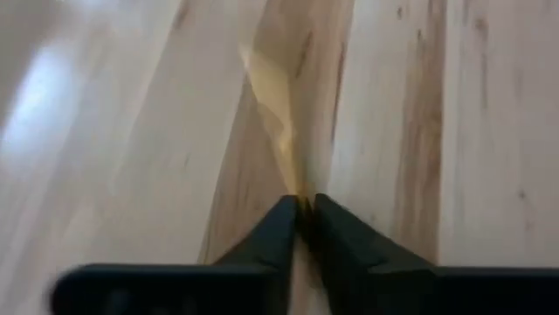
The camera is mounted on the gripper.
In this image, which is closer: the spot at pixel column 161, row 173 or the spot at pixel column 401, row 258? The spot at pixel column 401, row 258
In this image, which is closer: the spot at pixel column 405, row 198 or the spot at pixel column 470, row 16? The spot at pixel column 405, row 198
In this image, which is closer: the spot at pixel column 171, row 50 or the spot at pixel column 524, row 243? The spot at pixel column 524, row 243
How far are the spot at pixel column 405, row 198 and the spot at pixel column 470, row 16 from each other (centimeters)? 8.9cm
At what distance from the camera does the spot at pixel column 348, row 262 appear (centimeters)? 6.8cm
